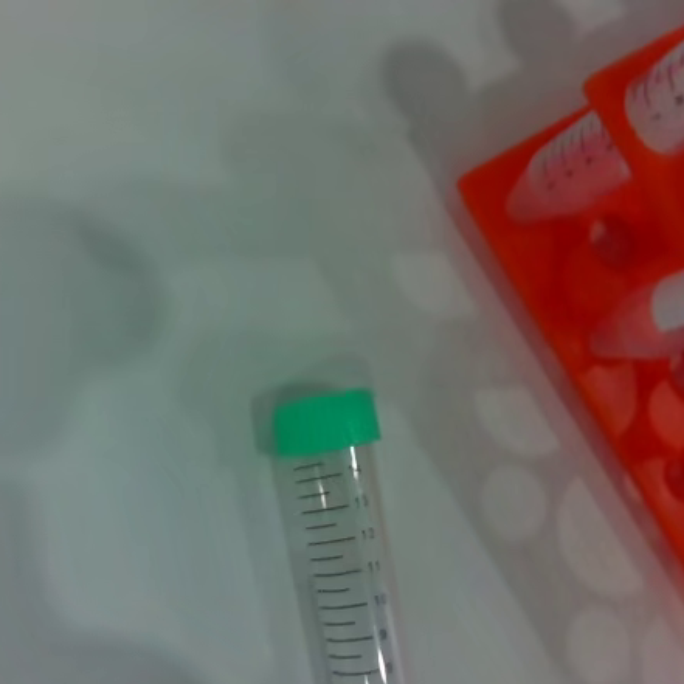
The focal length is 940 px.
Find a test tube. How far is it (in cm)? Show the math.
Pixel: (328, 433)
Edge pixels: (296, 577), (391, 565)
Apparent size = sqrt((391 - 296)^2 + (577 - 565)^2) = 96 px
Real size: about 1.9 cm
Distance from the camera = focal length * real size / apparent size = 940 * 1.9 / 96 = 18.6 cm
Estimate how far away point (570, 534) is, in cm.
20.7
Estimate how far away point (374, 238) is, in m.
0.205
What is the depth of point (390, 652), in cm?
17.8
